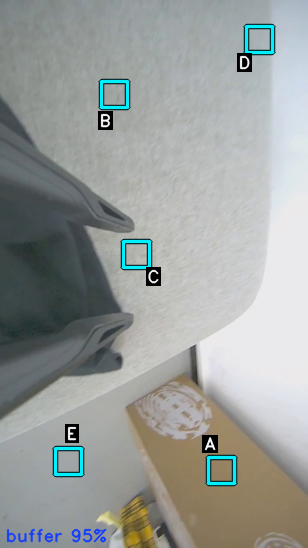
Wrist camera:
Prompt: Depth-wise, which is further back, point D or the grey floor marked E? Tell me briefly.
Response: Farther: the grey floor marked E

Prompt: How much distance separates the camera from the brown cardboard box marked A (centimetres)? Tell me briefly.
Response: Roughly 47.6 centimetres.

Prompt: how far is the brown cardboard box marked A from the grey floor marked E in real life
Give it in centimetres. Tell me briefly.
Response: My estimate is 44.2 centimetres.

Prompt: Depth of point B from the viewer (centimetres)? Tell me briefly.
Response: Roughly 14.1 centimetres from the viewpoint.

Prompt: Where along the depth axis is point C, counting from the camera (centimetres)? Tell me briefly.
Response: Approximately 18.3 centimetres.

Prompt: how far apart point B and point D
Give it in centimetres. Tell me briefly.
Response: Around 19.8 centimetres.

